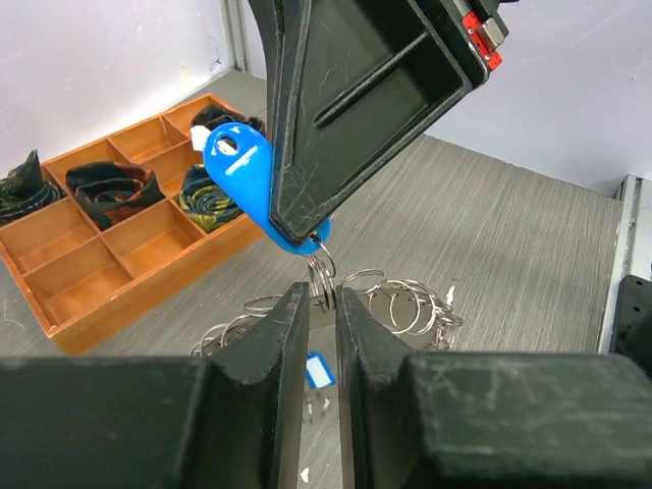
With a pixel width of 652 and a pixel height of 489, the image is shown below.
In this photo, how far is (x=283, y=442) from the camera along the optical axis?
0.226 feet

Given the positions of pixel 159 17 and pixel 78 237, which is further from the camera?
pixel 159 17

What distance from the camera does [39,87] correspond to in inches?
20.92

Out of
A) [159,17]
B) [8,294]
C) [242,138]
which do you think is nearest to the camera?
[242,138]

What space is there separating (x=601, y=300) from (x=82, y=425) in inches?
20.84

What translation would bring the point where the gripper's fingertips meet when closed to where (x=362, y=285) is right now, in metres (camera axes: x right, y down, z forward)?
(0.043, 0.028, 0.303)

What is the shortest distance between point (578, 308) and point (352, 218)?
27.9 cm

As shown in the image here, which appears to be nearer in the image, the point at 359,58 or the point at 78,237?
the point at 359,58

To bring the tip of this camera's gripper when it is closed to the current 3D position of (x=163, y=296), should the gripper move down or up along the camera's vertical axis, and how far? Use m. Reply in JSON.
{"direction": "down", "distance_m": 0.038}

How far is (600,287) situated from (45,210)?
0.648 meters

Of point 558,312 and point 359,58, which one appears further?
point 558,312

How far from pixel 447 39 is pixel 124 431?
140 millimetres

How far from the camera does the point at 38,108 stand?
1.772 ft

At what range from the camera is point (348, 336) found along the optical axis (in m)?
0.093

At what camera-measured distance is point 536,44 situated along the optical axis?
53.6 cm

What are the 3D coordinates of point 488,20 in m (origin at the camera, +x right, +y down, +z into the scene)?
(0.053, -0.073, 0.128)

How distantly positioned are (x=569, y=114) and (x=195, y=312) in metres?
0.580

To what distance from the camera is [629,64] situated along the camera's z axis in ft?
1.650

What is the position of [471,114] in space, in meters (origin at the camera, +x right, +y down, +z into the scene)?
(0.235, -0.214, 0.644)

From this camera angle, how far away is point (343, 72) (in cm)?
12.9

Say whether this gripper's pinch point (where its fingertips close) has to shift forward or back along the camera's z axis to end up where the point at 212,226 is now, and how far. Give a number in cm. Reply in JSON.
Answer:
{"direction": "forward", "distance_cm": 29.4}

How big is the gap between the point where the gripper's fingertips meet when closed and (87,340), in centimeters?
34.1

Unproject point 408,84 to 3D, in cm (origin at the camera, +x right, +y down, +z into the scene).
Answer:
(2.9, -5.7, 13.9)

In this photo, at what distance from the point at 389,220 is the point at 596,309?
25.4cm

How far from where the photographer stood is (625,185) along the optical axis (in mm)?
579

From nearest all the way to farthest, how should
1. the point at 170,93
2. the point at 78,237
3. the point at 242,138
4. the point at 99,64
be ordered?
1. the point at 242,138
2. the point at 78,237
3. the point at 99,64
4. the point at 170,93

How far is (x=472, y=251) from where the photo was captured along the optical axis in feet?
1.601
